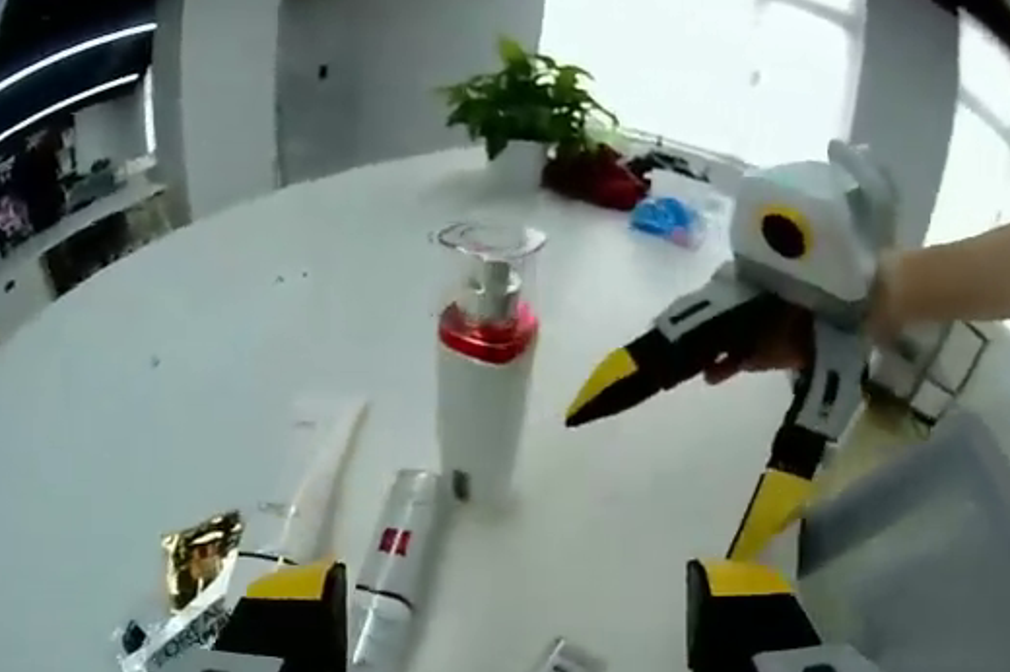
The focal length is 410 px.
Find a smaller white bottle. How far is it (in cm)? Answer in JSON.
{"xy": [488, 321], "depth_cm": 16.5}
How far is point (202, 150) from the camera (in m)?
1.604
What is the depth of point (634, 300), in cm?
49.1
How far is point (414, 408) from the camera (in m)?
0.313
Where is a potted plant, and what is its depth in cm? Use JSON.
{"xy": [531, 107], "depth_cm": 69.5}
